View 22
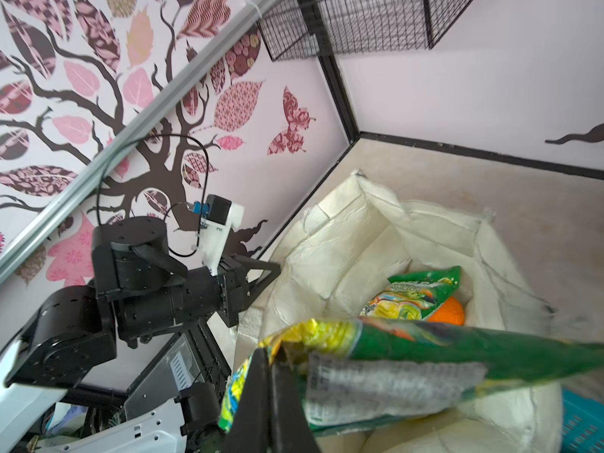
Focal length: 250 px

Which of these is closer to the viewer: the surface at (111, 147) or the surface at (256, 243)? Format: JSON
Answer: {"value": "surface at (111, 147)"}
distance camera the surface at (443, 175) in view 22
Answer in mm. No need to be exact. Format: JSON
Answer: {"value_mm": 633}
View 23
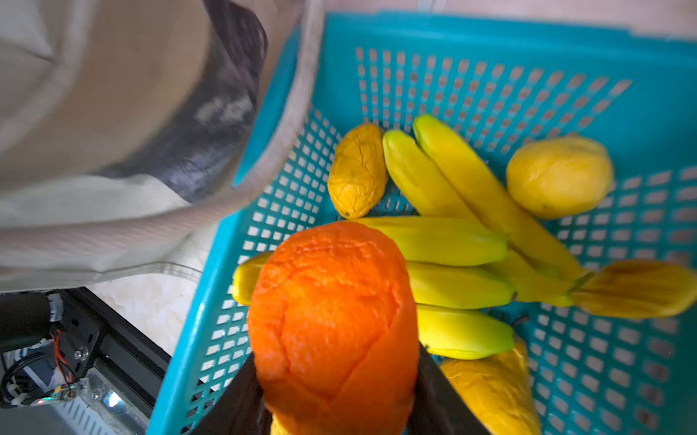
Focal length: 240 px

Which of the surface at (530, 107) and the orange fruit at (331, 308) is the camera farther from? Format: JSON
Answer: {"value": "surface at (530, 107)"}
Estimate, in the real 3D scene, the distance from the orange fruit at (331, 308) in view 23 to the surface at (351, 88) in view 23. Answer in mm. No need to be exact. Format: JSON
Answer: {"value_mm": 195}
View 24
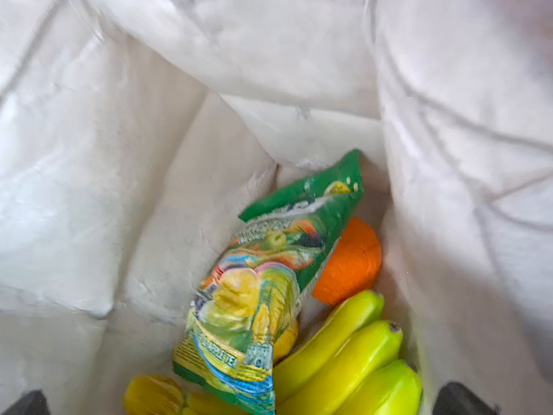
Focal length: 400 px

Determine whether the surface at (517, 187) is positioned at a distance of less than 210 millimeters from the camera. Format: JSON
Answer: {"value": true}
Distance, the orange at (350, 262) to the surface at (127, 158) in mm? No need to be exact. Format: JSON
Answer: {"value_mm": 170}
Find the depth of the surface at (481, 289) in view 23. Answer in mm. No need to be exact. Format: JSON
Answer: {"value_mm": 161}
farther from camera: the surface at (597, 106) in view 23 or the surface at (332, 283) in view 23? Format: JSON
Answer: {"value": "surface at (597, 106) in view 23"}
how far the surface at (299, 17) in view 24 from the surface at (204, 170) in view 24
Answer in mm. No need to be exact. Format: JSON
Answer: {"value_mm": 201}
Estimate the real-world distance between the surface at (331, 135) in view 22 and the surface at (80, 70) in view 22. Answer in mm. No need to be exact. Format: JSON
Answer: {"value_mm": 657}
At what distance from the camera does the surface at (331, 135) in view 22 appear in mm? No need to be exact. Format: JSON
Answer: {"value_mm": 838}
